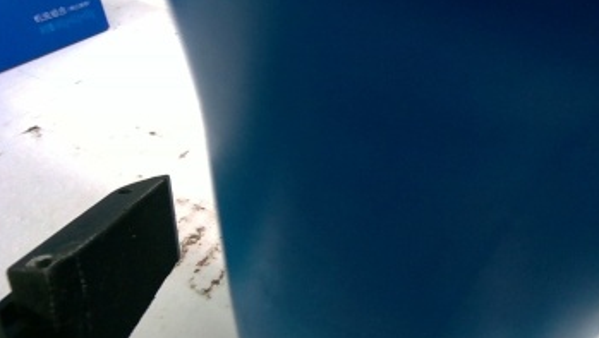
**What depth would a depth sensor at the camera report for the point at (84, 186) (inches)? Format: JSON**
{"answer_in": 8.3}

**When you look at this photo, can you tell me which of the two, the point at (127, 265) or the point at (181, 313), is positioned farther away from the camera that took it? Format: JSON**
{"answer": "point at (181, 313)"}

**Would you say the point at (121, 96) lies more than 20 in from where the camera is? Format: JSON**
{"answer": false}

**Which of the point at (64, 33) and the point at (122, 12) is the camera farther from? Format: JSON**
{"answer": "point at (122, 12)"}

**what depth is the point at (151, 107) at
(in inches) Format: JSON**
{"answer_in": 10.5}

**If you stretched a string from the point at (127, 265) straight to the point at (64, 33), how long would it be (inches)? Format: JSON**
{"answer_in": 12.8}

